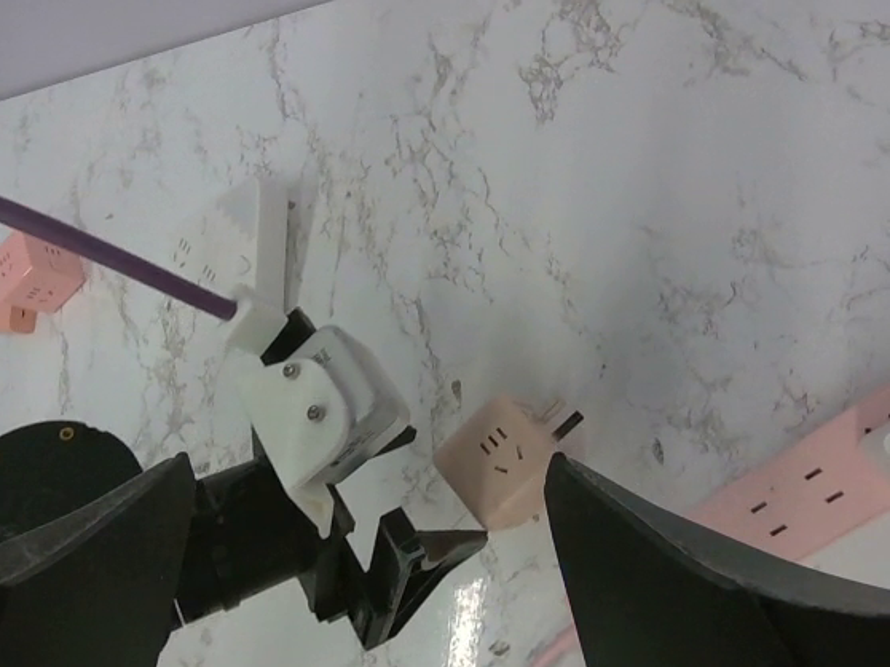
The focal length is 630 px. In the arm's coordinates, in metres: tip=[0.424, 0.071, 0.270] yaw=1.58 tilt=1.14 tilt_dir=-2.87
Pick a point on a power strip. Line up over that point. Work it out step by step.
Power strip: at (823, 485)
Where the gripper would land: (588, 496)
Offset right in the picture: about 0.112 m
Offset up in the picture: about 0.001 m
Picture right, in the arm's axes = (cos(yaw), sin(yaw)) = (cos(1.58), sin(1.58)) = (-0.009, 1.000)
Picture up, in the arm's axes = (-sin(yaw), cos(yaw)) = (-1.000, -0.009)
Move = offset right * picture right + offset up * picture up = 0.112 * (-0.009, 1.000) + 0.001 * (-1.000, -0.009) = (-0.002, 0.112) m
Target = tip + move = (0.424, 0.071) + (-0.002, 0.112) = (0.422, 0.183) m
Length of the move = sqrt((-0.002)^2 + 0.112^2) = 0.112 m
Lined up before moving (within 0.02 m)? 0.112 >= 0.02, so no
